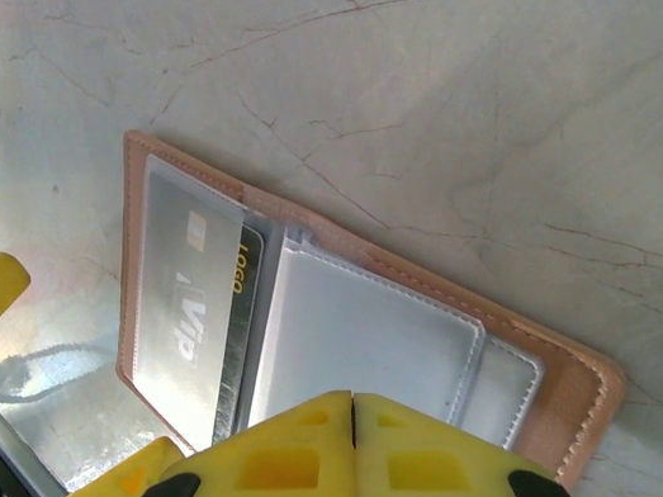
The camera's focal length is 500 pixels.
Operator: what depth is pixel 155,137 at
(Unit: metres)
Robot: 0.170 m or so.
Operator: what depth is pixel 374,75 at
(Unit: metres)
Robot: 0.113 m or so.
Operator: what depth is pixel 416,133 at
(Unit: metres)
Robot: 0.109 m or so.
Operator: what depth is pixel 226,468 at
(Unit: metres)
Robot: 0.067 m or so.
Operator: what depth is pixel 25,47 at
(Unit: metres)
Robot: 0.215 m or so.
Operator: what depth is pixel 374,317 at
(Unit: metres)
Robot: 0.127 m or so.
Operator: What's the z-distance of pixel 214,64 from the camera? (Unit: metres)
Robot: Looks like 0.145 m.
